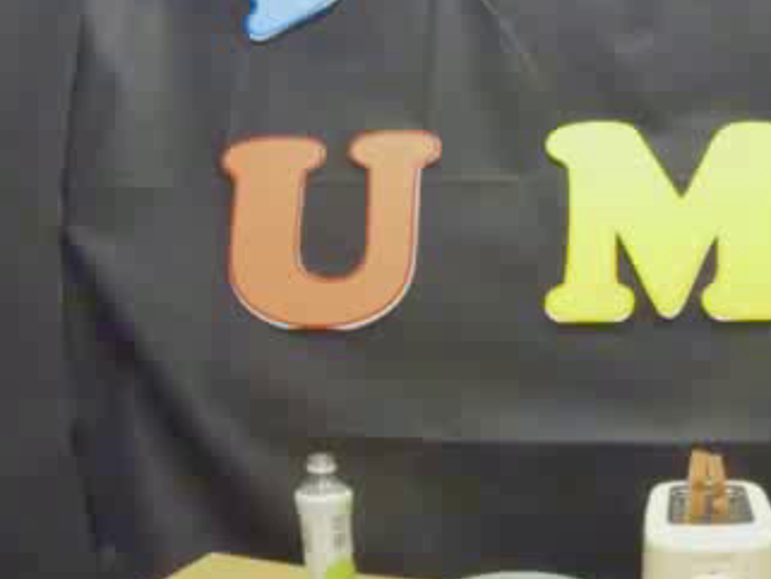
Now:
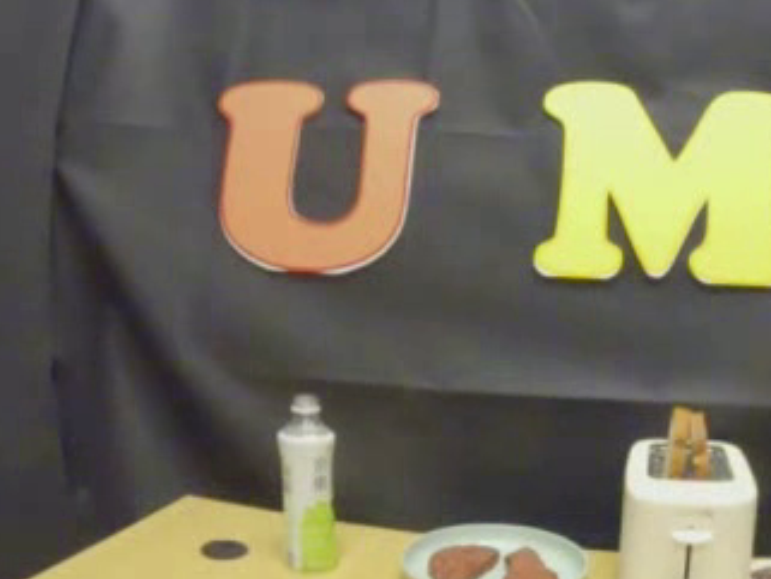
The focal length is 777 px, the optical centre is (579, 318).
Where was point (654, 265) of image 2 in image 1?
[667, 304]
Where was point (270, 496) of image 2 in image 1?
[292, 553]
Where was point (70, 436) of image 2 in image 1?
[94, 498]
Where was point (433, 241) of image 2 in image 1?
[443, 291]
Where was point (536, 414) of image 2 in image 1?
[555, 461]
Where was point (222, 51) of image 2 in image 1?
[221, 108]
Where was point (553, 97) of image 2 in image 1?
[555, 139]
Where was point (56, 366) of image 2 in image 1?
[76, 425]
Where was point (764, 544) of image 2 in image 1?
out of view
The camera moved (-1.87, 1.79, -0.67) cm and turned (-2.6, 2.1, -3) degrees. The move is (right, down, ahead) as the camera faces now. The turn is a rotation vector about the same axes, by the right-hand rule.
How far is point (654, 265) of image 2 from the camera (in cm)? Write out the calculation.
Same point in image 1: (667, 304)
Lens distortion: too large to triangulate
Depth by eye ≈ 98.4 cm
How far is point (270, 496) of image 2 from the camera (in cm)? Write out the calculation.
Same point in image 1: (292, 553)
Lens distortion: too large to triangulate
Depth by eye ≈ 97.4 cm
